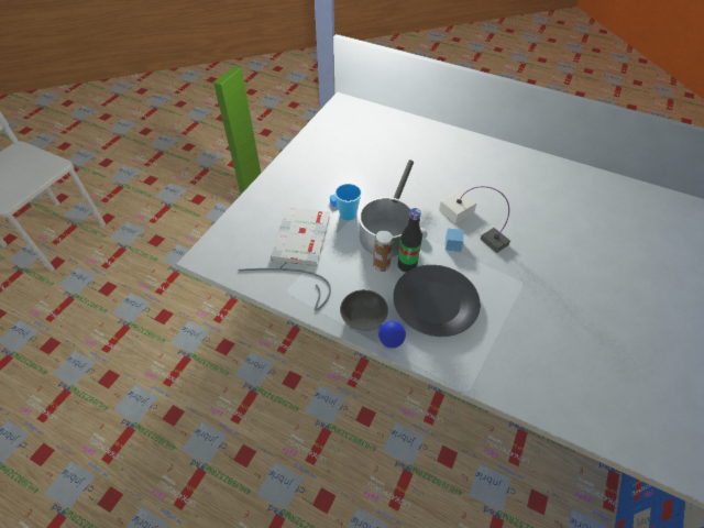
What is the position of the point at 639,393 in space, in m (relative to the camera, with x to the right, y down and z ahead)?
(0.729, 0.327, 1.201)

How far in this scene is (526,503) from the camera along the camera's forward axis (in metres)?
1.900

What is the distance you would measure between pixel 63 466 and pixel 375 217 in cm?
167.9

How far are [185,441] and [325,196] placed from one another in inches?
49.09

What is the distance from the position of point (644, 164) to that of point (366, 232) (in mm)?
1031

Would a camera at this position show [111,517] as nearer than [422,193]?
No

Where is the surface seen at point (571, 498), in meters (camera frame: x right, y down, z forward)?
(0.885, 0.947, 1.911)

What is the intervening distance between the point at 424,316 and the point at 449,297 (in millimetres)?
102

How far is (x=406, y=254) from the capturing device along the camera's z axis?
1.370m

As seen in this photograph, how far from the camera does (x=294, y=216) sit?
1.545 m

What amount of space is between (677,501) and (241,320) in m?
1.896

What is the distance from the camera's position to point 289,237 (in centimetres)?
148.8

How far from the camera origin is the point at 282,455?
79.06 inches

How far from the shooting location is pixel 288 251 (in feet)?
4.765

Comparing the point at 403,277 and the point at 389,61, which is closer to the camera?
the point at 403,277

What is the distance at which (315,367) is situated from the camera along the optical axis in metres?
2.259

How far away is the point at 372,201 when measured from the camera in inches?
58.77

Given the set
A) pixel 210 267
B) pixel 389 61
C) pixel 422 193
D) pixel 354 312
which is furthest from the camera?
pixel 389 61

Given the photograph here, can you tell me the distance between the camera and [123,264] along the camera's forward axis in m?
2.639

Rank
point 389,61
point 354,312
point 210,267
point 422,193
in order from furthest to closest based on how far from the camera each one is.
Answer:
1. point 389,61
2. point 422,193
3. point 210,267
4. point 354,312

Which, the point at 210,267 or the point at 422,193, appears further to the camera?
the point at 422,193

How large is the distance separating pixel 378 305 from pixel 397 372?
3.289 feet

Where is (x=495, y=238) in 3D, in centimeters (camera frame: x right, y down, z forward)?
(44.9, -8.1, 148.3)
